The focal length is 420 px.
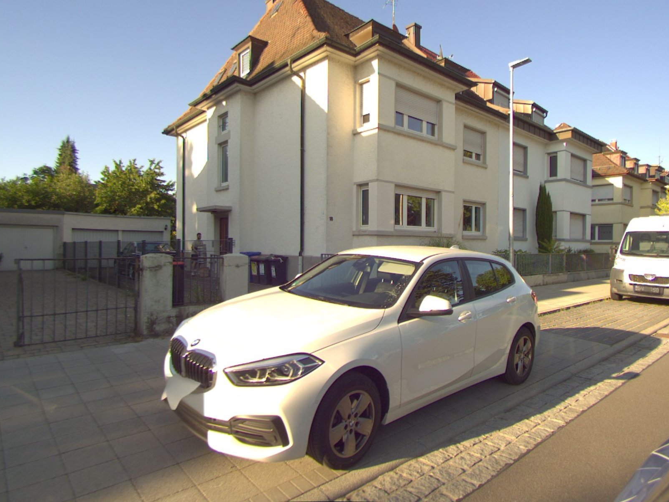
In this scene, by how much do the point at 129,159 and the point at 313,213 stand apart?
27485 mm

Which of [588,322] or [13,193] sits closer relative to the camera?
[588,322]

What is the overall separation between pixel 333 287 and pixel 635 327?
6511 millimetres

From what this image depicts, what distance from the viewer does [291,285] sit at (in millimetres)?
4378

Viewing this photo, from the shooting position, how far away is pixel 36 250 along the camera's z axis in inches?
797

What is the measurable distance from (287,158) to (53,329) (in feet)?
29.0

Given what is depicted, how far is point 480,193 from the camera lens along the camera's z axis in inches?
705

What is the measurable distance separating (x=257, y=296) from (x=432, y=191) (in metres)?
11.5

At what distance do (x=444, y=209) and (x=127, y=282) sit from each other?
11029 mm

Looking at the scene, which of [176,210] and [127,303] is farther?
[176,210]

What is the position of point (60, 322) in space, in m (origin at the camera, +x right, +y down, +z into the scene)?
(-4.82, 1.22, 7.30)

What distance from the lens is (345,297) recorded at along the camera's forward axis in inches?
197

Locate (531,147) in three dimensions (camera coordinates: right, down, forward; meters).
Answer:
(10.00, -5.06, 21.07)

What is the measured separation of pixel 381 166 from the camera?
12.3 metres

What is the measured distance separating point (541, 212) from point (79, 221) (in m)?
23.6

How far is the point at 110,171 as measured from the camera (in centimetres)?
3123

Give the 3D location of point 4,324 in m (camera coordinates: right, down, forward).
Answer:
(-5.52, 1.19, 6.93)

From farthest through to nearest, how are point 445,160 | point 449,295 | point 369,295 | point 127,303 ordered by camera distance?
1. point 445,160
2. point 127,303
3. point 369,295
4. point 449,295

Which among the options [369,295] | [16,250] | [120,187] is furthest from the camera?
[120,187]

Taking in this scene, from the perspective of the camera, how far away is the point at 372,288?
16.5ft

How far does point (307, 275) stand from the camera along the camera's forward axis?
4463 millimetres

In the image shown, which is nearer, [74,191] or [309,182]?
[309,182]

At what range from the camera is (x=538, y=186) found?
71.2 ft
